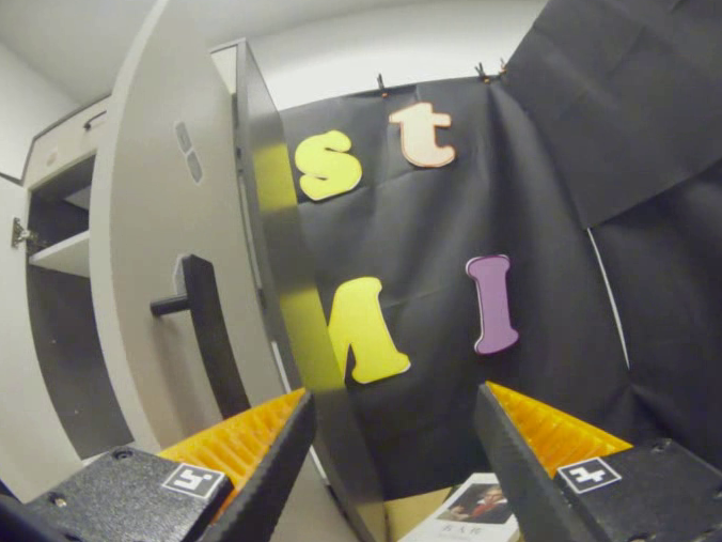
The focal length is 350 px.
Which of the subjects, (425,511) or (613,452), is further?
(425,511)

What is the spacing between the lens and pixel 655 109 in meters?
0.441

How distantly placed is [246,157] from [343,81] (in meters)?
0.976

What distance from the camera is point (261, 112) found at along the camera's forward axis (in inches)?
19.47

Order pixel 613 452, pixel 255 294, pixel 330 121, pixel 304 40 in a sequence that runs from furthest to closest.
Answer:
pixel 304 40 → pixel 330 121 → pixel 255 294 → pixel 613 452

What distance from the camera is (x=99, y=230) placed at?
5.05 inches

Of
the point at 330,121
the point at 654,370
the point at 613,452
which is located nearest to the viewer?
the point at 613,452

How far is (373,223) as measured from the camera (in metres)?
0.906

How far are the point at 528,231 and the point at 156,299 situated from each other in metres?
0.921

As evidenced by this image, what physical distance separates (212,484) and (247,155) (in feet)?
1.333

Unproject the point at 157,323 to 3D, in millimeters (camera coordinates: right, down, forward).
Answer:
(-108, 32, 156)

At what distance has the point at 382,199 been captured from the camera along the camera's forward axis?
3.026 feet

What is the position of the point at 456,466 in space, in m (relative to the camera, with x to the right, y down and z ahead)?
(0.264, 0.648, 0.816)

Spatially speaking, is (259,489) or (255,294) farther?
(255,294)

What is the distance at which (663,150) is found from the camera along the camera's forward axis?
1.538ft

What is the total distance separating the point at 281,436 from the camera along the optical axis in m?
0.109

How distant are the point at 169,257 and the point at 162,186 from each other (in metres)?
0.055

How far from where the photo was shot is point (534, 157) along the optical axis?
88.3 centimetres

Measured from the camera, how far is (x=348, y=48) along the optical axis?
3.893 feet

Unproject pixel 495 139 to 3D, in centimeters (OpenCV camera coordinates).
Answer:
(42.0, -47.0, 94.9)

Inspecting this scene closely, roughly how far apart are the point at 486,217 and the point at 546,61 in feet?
1.961

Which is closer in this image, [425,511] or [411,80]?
[425,511]

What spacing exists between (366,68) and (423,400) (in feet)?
4.325
